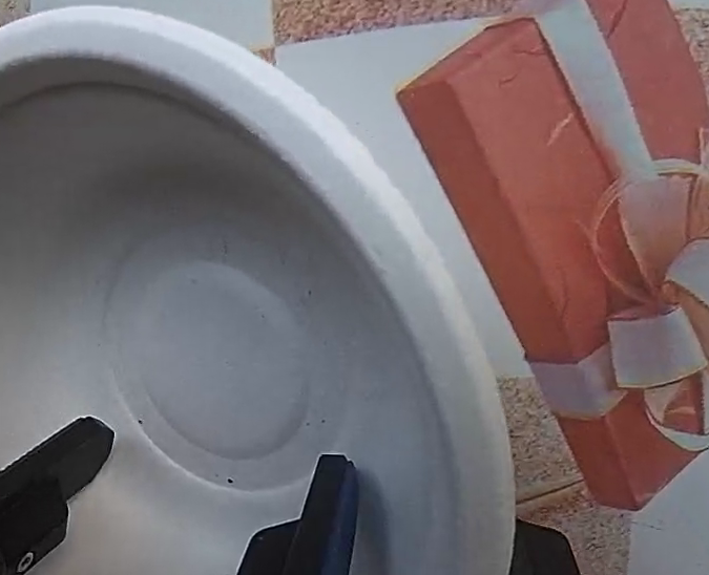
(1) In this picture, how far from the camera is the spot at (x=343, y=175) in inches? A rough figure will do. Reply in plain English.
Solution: I'd say 3 inches.
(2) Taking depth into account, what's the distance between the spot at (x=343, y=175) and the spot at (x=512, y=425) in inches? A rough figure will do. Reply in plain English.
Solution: It comes to 4 inches.
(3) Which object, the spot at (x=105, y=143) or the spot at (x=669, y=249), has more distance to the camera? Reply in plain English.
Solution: The more distant is the spot at (x=669, y=249).
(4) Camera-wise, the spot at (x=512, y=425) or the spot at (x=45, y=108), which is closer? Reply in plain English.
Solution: It looks like the spot at (x=45, y=108) is nearer.
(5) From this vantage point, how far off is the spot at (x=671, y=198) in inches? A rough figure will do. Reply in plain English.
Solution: 5 inches or so.
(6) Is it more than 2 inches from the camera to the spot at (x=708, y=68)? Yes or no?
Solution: yes
